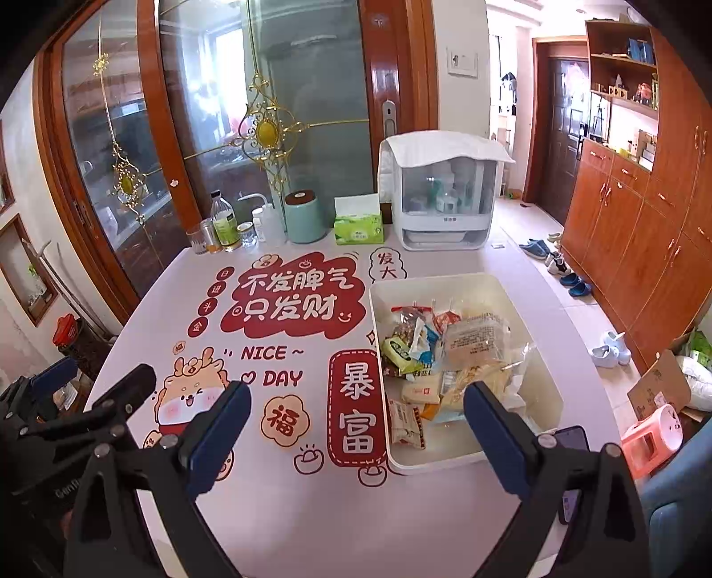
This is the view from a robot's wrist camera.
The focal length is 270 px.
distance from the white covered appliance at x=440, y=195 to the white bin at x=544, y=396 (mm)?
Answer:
I get 488 mm.
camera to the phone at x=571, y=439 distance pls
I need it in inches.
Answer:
Close to 11 in.
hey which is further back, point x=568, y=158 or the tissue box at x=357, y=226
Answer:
Point x=568, y=158 is further.
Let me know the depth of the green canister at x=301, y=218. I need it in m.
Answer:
The camera is 0.71 m from the green canister at x=301, y=218.
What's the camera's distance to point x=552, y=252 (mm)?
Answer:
Roughly 1764 mm.
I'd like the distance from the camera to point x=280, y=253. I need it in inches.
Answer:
I'd say 29 in.
